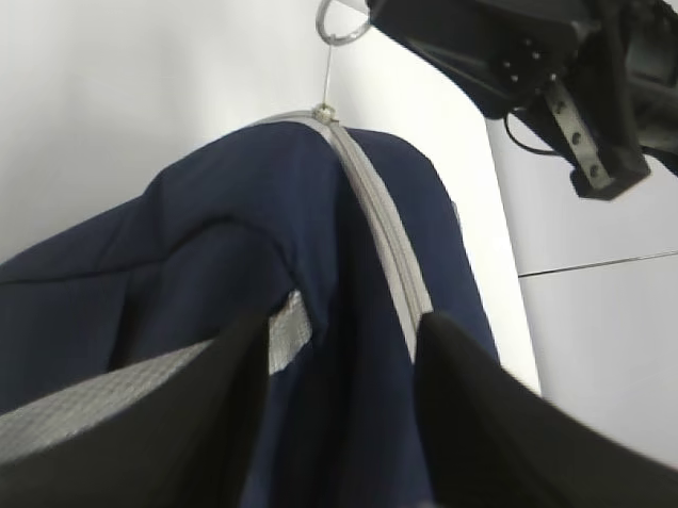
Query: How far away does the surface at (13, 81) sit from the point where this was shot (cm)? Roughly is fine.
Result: about 28 centimeters
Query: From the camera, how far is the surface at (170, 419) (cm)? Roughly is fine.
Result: about 7 centimeters
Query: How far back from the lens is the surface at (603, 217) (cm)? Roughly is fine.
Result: about 76 centimeters
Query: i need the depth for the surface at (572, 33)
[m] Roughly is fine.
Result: about 0.21 meters
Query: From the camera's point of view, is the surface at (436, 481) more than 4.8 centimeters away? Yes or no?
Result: yes
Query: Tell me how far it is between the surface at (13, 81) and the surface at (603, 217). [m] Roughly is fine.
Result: about 0.74 meters
